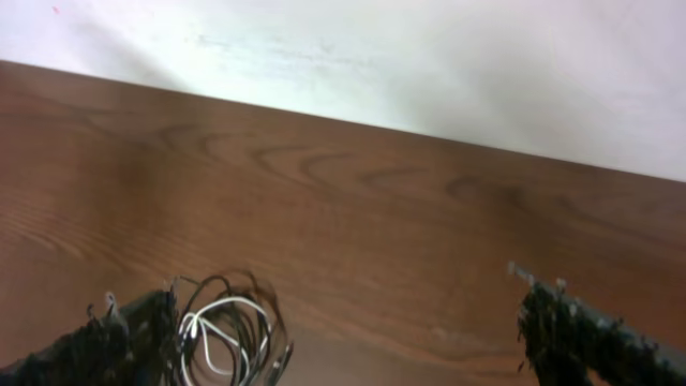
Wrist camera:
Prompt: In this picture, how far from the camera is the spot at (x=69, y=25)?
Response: 621 millimetres

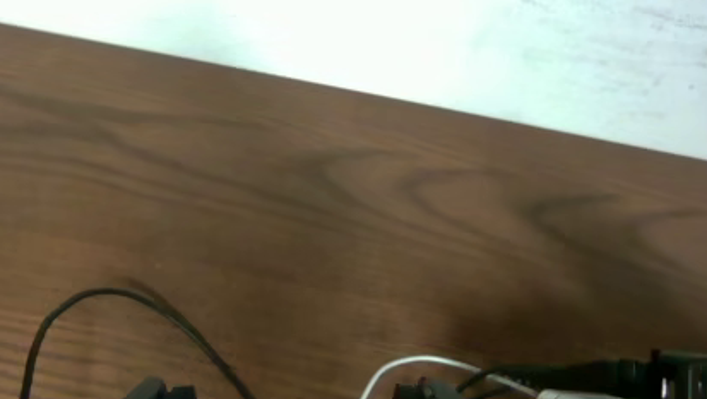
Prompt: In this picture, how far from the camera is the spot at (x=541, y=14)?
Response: 468 millimetres

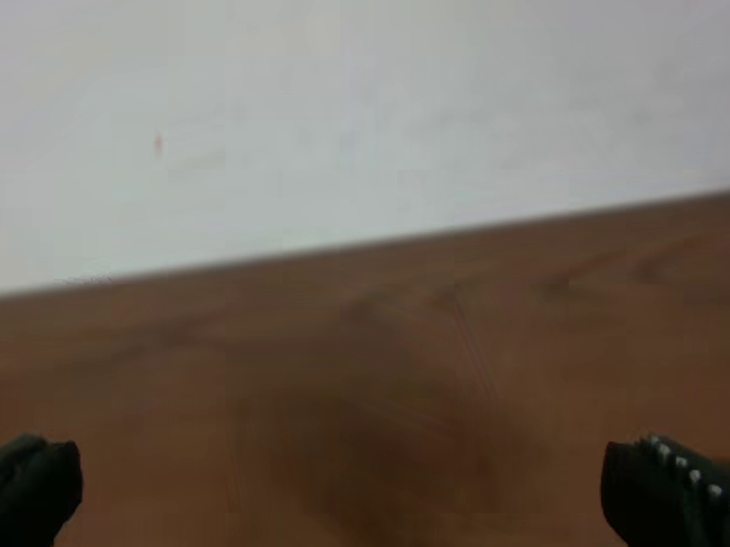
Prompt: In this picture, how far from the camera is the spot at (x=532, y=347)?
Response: 549 millimetres

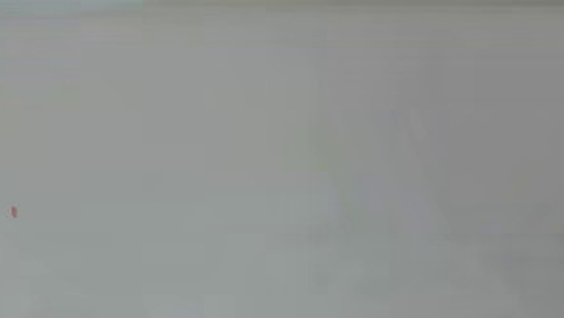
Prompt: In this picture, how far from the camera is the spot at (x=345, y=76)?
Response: 532 millimetres

